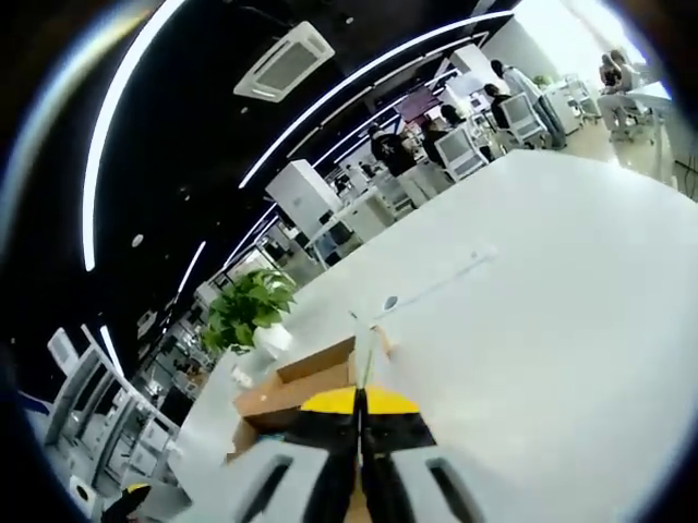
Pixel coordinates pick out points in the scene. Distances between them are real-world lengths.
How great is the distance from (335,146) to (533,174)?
21.081ft

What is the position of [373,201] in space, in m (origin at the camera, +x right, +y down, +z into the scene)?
(0.215, -1.177, 3.257)

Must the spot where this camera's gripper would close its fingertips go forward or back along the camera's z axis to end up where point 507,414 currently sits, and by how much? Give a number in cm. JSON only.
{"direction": "forward", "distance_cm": 4.3}

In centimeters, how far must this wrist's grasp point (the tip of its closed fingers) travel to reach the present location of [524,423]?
17.5

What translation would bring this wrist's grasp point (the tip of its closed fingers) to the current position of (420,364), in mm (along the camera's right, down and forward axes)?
(81, 71, 193)

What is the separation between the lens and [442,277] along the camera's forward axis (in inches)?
17.83

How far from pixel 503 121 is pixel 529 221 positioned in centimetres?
270.7

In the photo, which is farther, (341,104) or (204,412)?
(341,104)

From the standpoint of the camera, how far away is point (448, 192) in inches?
33.50

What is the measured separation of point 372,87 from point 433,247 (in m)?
5.31

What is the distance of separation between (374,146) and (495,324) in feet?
8.89

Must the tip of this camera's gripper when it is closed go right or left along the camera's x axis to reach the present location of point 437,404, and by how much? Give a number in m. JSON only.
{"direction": "right", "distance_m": 0.087}

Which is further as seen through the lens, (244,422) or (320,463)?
(244,422)

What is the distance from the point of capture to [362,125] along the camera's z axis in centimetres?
537.9

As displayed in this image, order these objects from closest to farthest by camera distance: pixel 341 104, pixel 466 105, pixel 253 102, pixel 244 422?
pixel 244 422 < pixel 253 102 < pixel 466 105 < pixel 341 104

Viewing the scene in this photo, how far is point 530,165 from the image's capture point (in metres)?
0.51

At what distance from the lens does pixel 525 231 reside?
1.166ft

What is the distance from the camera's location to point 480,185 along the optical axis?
0.68 meters

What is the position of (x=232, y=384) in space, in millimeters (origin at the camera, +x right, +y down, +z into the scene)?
(-577, 475, 861)

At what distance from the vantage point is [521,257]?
319mm

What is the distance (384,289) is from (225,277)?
6442 millimetres

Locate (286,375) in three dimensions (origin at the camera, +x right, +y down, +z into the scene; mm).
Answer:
(-170, 222, 486)

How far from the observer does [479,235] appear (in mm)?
464

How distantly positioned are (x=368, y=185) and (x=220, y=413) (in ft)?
17.70

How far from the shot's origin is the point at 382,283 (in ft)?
2.07

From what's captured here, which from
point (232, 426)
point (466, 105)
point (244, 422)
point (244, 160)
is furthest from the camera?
point (244, 160)

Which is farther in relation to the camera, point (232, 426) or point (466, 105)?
point (466, 105)
